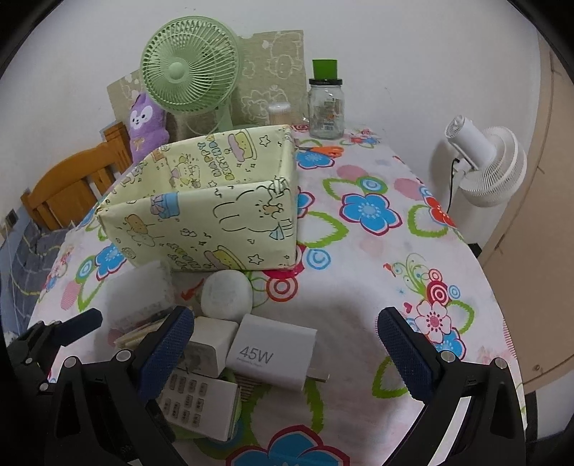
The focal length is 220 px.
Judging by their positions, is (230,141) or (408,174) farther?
(408,174)

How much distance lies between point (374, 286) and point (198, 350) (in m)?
0.158

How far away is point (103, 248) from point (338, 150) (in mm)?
468

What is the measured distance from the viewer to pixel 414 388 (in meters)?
0.063

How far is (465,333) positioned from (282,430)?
179 mm

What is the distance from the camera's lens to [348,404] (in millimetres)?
126

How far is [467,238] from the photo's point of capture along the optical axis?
3.028ft

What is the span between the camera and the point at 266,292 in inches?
7.92

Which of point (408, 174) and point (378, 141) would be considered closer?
point (408, 174)

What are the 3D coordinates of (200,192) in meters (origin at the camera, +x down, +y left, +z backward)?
(-0.039, 0.062, -0.151)

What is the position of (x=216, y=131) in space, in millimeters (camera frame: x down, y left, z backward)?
(-273, 165, -460)

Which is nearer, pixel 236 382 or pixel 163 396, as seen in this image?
pixel 163 396

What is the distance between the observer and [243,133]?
0.834 ft

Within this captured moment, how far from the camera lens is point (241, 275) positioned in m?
0.194

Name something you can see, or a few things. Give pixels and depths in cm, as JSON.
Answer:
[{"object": "box", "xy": [215, 222], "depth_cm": 16.9}, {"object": "white plug", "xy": [210, 344], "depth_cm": 12.7}]

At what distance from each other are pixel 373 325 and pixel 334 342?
0.122 ft

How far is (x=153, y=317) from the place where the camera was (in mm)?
169

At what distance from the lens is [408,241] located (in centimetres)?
22.6
